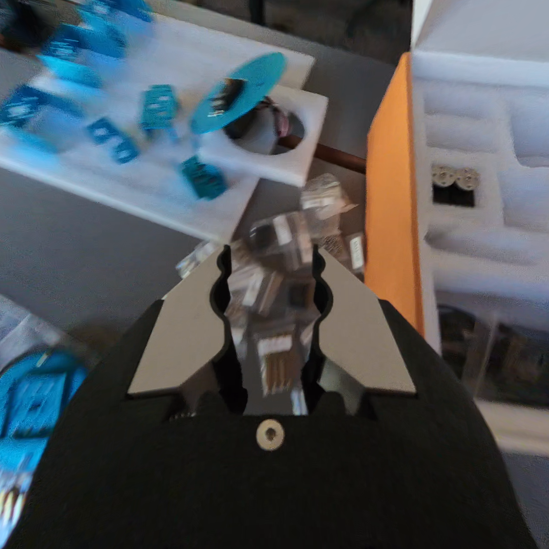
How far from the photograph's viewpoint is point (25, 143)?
26.9 cm

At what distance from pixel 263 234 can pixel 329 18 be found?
1.830 m

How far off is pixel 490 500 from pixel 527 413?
163 millimetres

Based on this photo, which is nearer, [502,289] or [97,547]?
[97,547]

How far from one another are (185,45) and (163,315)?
0.400m

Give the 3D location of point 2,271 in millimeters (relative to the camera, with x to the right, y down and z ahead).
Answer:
(-272, -3, 236)

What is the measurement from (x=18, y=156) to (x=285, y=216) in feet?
1.019

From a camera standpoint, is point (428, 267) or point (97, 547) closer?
point (97, 547)

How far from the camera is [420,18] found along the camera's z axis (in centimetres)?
18.9

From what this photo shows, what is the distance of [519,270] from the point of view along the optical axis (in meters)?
0.169

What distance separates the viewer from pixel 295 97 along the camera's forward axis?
270mm

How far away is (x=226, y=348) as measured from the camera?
0.073m

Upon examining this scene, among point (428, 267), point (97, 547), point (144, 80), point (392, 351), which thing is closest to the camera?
point (97, 547)

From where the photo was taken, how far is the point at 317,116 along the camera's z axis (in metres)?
0.264

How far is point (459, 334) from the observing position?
0.652 feet

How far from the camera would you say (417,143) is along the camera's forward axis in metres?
0.193

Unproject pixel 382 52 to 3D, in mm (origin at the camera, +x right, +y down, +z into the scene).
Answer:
(581, -1187, 1248)
